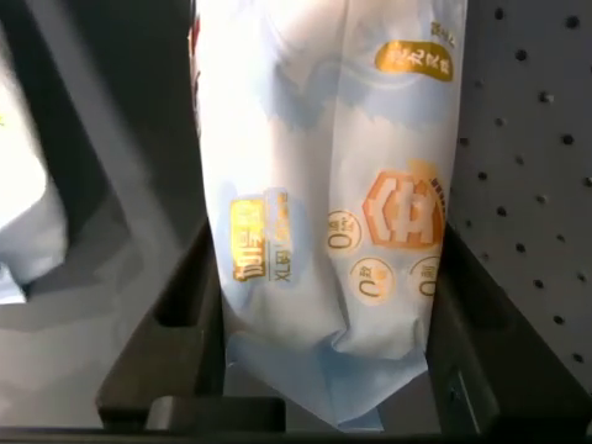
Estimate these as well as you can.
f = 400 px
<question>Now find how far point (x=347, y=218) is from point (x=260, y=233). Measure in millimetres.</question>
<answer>21 mm</answer>
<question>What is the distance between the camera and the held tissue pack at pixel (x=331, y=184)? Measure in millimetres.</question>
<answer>95 mm</answer>
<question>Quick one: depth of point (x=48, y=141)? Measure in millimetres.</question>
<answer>214 mm</answer>
